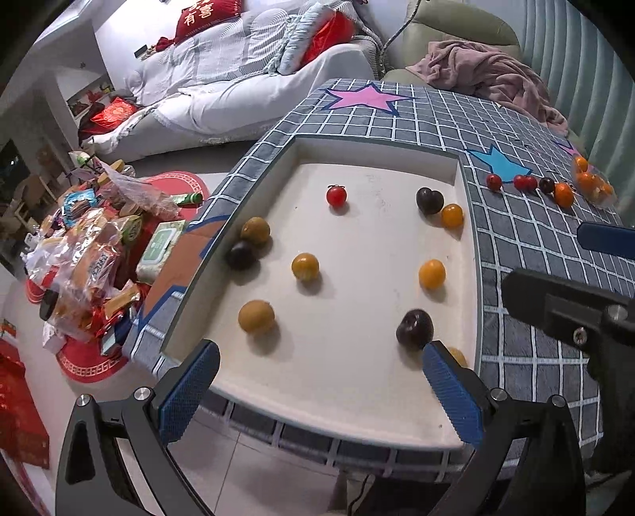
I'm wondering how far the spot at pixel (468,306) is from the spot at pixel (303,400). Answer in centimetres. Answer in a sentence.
A straight line from the spot at pixel (303,400) to the spot at pixel (468,306) would be 13.7 centimetres long.
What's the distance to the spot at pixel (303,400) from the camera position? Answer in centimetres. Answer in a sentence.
The distance between the lens and the spot at pixel (303,400) is 14.9 centimetres.
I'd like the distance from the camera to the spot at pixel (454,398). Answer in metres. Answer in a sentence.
The spot at pixel (454,398) has a depth from the camera of 0.070 metres.
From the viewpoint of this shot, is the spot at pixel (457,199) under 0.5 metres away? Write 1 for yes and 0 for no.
1
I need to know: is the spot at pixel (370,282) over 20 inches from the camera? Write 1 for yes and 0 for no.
0
